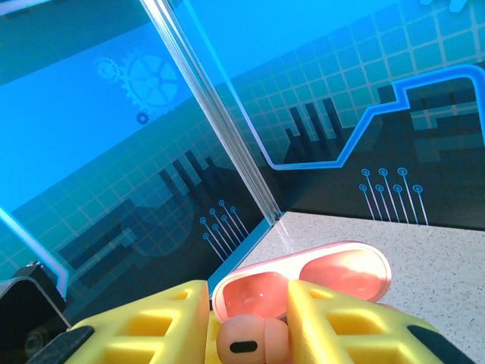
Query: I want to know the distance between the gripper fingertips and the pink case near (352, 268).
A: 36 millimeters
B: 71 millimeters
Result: A: 36 millimeters
